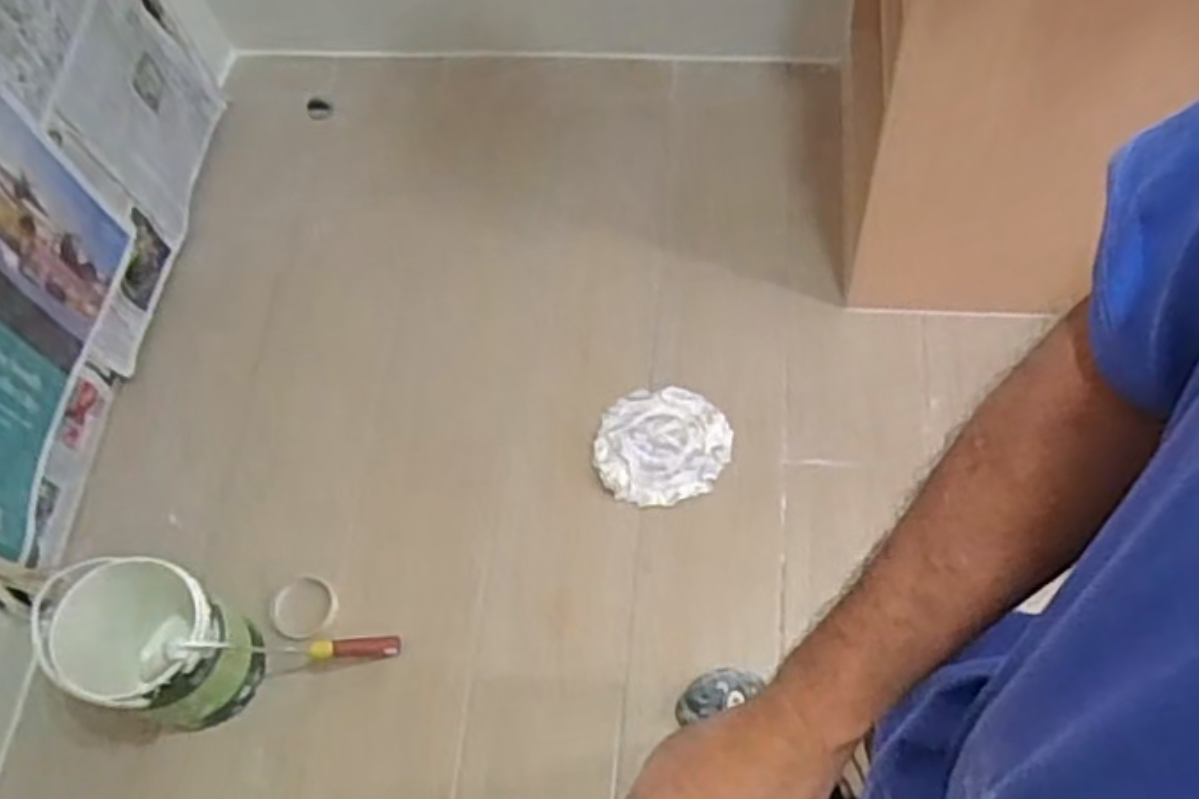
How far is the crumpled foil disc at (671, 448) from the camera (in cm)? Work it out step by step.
Edges: (591, 448), (733, 447)
True size ≈ 20.8 cm
Apparent size = sqrt((733 - 591)^2 + (448 - 447)^2) = 142 px
Focal length ≈ 1040 px
Depth = focal length * true size / apparent size = 1040 * 20.8 / 142 = 152.3 cm
